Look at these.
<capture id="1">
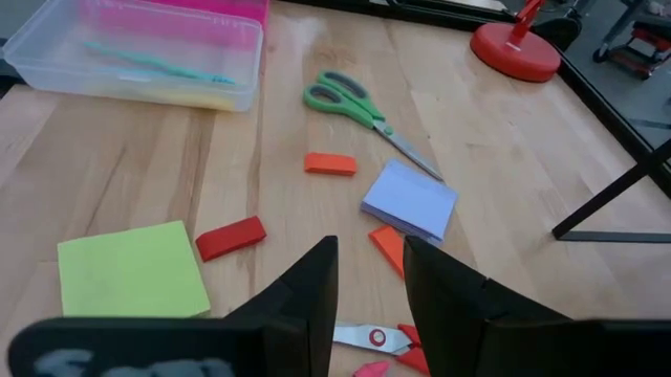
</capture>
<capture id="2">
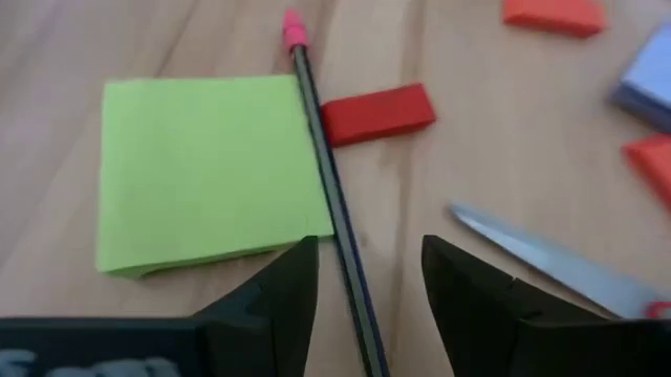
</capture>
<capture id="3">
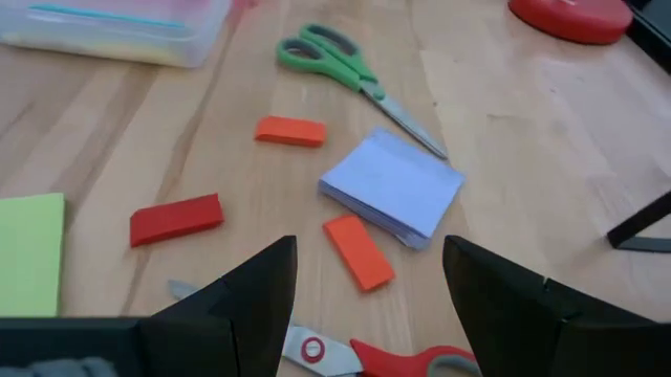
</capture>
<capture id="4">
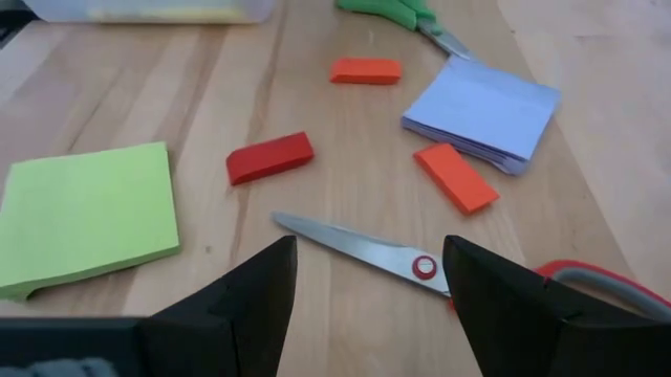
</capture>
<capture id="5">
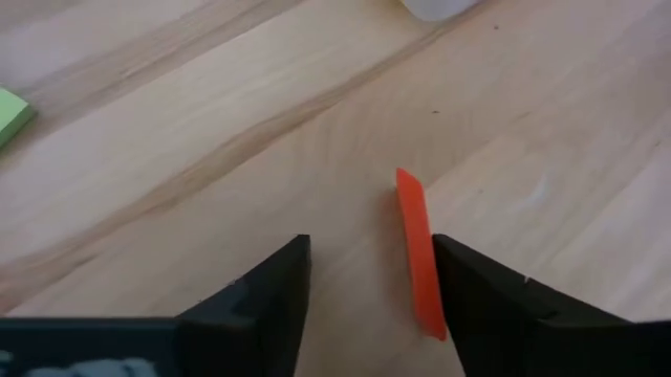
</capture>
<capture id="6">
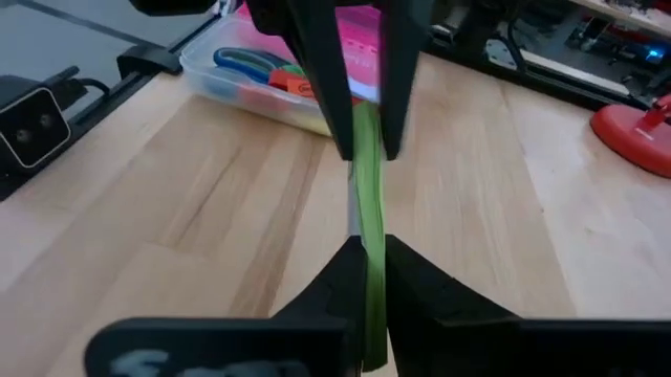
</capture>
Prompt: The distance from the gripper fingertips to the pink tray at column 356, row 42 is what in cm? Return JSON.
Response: {"estimate_cm": 43.4}

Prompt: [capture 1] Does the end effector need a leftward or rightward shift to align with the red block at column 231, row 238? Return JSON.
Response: {"estimate": "left"}

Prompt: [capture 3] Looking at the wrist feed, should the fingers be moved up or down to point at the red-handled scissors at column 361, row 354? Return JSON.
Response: {"estimate": "down"}

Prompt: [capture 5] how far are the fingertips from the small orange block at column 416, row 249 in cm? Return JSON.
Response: {"estimate_cm": 1.6}

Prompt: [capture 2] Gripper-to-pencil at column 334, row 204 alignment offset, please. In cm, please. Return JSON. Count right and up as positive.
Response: {"right_cm": -1.1, "up_cm": 0.6}

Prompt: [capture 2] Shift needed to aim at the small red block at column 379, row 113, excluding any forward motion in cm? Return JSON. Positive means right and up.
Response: {"right_cm": 0.7, "up_cm": 3.6}

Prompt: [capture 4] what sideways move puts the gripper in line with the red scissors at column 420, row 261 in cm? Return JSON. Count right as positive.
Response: {"right_cm": 2.8}

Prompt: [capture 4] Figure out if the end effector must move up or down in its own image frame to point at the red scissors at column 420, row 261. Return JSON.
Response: {"estimate": "down"}

